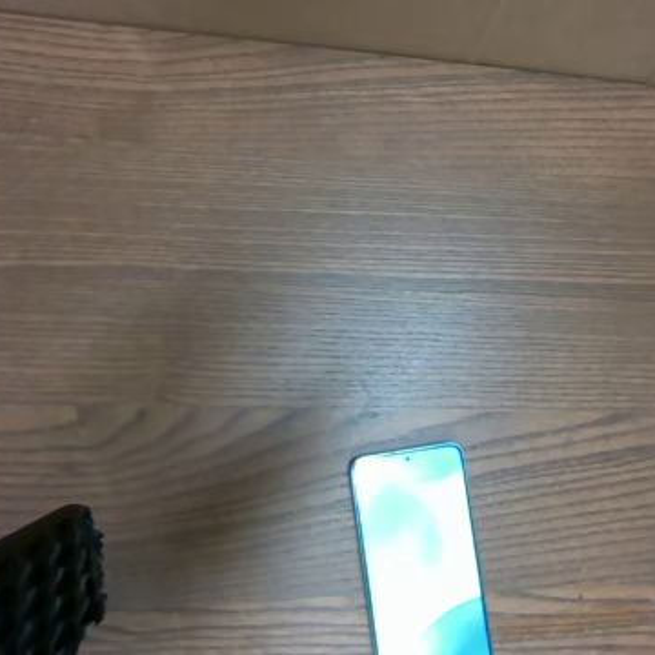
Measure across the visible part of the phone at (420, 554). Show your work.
Real size ≈ 7.1 cm
Edge pixels: (365, 562), (473, 547)
Size in pixels = √((473 − 365)² + (562 − 547)²) = 109 px
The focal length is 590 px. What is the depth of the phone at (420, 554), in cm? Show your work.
Distance = focal length × real size / size in pixels = 590 × 7.1 / 109 = 38.4 cm
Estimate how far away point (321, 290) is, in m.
0.400
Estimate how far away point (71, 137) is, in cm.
38.4
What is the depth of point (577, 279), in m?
0.434
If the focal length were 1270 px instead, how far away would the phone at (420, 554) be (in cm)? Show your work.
Distance = focal length × real size / size in pixels = 1270 × 7.1 / 109 = 82.7 cm
